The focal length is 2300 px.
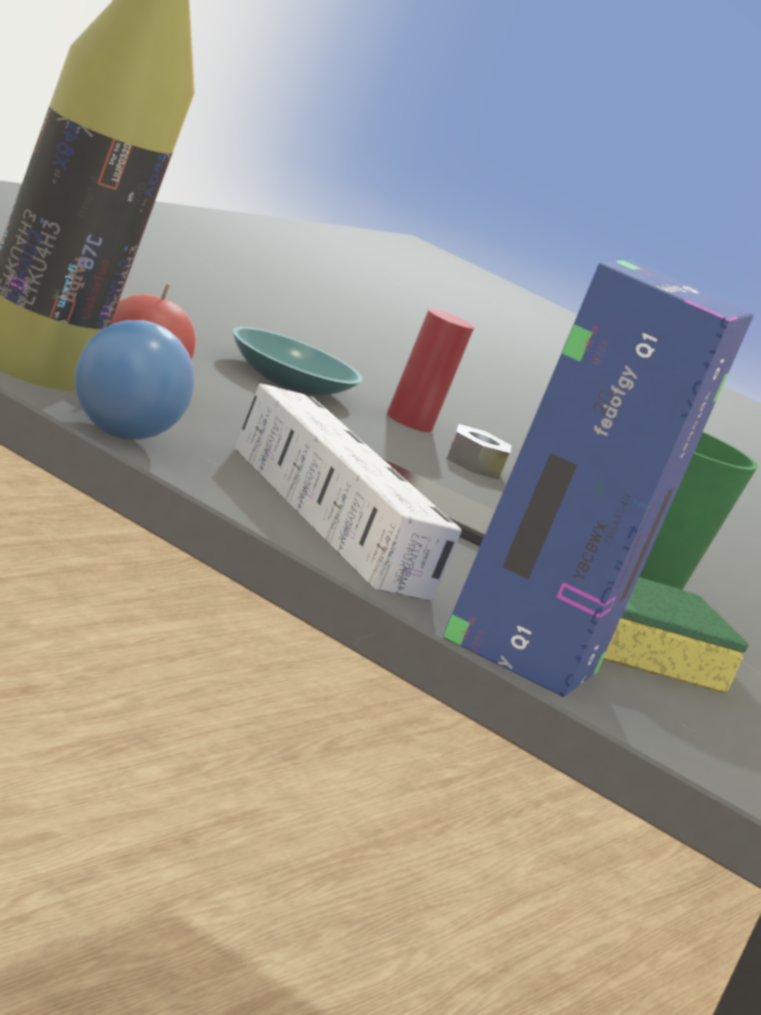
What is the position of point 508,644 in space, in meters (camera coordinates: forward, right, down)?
(1.158, 0.065, 0.069)

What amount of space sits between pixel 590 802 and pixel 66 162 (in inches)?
109.73

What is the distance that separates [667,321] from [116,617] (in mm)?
2873

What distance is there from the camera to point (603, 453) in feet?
3.71

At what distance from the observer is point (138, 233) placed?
1332 millimetres

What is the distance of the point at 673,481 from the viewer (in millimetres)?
1164

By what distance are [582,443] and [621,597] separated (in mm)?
93

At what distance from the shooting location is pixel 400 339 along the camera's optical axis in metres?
1.91

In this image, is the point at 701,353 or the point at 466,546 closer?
the point at 701,353

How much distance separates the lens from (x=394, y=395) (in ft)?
5.29

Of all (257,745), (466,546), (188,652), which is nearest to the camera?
(466,546)

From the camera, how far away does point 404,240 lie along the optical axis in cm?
247.2

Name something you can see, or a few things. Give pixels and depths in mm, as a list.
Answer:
- ball [134,380]: 1255 mm
- nut [479,452]: 1544 mm

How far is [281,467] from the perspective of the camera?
4.304ft

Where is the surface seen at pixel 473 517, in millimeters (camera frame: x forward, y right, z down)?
(1395, 56, 6)

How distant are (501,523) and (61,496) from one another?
3.35 m

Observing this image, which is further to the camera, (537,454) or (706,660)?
(706,660)

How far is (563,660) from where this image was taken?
1.15m
